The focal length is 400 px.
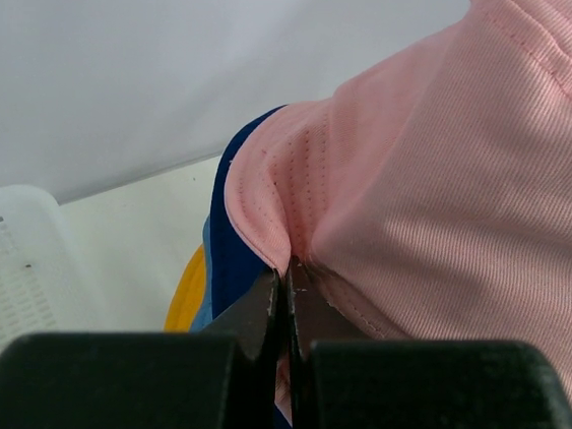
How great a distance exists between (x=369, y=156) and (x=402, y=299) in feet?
0.159

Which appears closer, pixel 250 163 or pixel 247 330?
pixel 247 330

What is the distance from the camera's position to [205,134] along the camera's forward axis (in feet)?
1.961

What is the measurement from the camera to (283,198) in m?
0.144

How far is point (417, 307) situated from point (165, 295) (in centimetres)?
45.0

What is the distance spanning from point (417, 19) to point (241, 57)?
348 mm

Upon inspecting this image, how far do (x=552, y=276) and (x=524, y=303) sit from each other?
0.036 ft

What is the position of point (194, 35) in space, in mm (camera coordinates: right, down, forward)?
(-96, -189, 417)

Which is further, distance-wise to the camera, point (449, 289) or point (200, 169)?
point (200, 169)

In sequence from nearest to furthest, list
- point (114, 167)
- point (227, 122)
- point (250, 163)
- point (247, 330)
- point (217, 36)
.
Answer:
1. point (247, 330)
2. point (250, 163)
3. point (217, 36)
4. point (114, 167)
5. point (227, 122)

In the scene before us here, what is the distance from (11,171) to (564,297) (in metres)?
0.505

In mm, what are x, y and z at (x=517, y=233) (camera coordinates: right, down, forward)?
(67, 5, 113)

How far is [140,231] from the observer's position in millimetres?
549

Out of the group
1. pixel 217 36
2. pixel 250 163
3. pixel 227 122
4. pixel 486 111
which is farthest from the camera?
pixel 227 122

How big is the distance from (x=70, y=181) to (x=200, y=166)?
0.627ft

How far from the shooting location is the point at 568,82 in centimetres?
10.2

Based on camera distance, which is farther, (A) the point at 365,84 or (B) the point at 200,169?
(B) the point at 200,169

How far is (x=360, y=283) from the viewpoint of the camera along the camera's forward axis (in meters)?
0.131

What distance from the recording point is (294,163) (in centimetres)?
14.6

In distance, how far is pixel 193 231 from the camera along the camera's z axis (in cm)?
57.6

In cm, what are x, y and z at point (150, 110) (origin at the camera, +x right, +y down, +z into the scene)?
(-16.3, -12.6, 48.0)

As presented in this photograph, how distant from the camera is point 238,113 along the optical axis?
0.597 m

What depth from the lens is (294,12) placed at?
47.6cm
